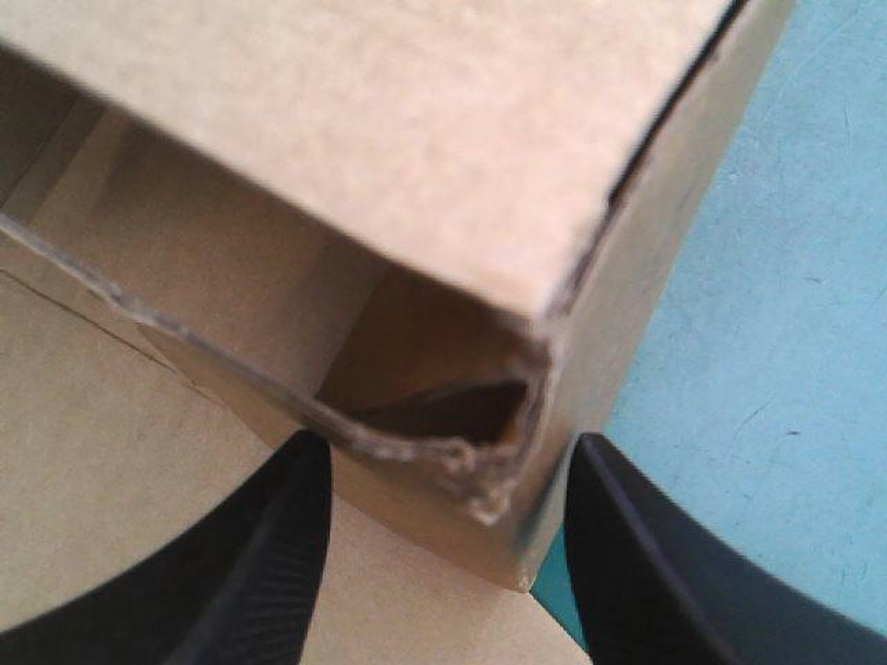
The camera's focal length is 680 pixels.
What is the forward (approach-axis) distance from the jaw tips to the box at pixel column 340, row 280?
The approach-axis offset between the TCP and the box at pixel column 340, row 280 is 15.6 cm.

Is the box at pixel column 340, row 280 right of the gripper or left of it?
To center on the box at pixel column 340, row 280, the arm must translate left.

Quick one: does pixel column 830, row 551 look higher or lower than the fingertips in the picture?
Pixel column 830, row 551 is lower in the picture.

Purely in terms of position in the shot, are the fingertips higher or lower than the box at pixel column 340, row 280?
The fingertips are lower in the shot.

